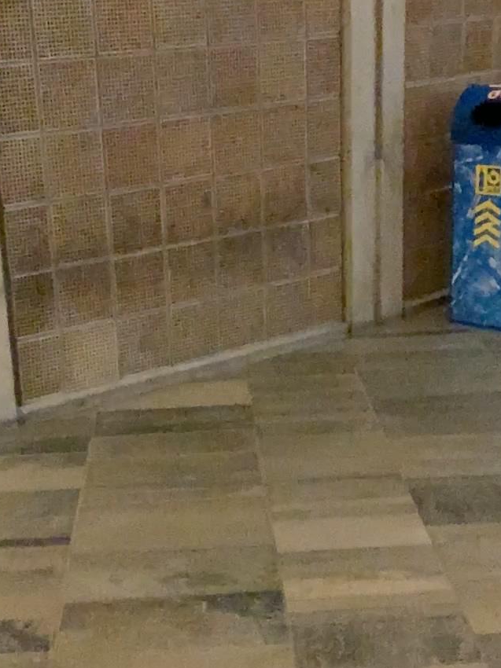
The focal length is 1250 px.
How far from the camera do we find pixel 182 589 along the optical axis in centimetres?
340

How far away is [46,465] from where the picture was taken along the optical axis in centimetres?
425

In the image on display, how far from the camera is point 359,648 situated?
3060 mm

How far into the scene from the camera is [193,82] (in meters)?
4.93

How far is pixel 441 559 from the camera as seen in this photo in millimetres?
3491

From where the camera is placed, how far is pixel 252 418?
4596 mm

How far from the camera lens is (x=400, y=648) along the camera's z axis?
3050 mm

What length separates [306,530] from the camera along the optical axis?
12.2ft

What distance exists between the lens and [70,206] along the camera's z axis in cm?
469
